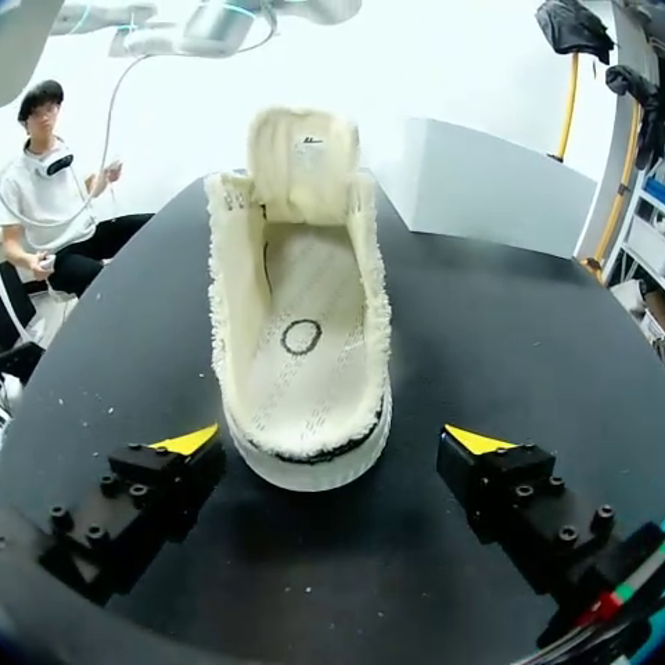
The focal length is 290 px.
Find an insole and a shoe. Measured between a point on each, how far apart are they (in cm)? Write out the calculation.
Insole: at (309, 366), depth ≈ 15.5 cm
Shoe: at (299, 311), depth ≈ 19.1 cm
Gap in the image plane ≈ 3.3 cm
Depth gap = 19.1 − 15.5 = 3.6 cm
Distance = √(gap in the image plane² + depth gap²) = √(3.3² + 3.6²) = 4.9 cm
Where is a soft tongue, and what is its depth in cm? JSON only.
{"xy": [302, 151], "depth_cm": 18.0}
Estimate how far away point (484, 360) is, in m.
0.180
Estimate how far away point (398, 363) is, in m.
0.176
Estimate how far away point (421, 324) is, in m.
0.205
